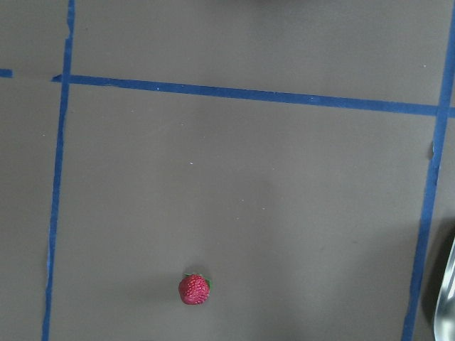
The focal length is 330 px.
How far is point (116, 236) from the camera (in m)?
0.375
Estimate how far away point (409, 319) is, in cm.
32.6
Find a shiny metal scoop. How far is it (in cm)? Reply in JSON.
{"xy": [444, 315], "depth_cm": 30.6}
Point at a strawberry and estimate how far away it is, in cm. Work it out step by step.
Position in the image: (193, 287)
Endpoints: (178, 289), (210, 289)
Size in pixels = 210 - 178 = 32 px
Real size ≈ 3.3 cm
Distance from the camera = focal length × real size / size in pixels = 330 × 3.3 / 32 = 34.0 cm
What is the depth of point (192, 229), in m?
0.360
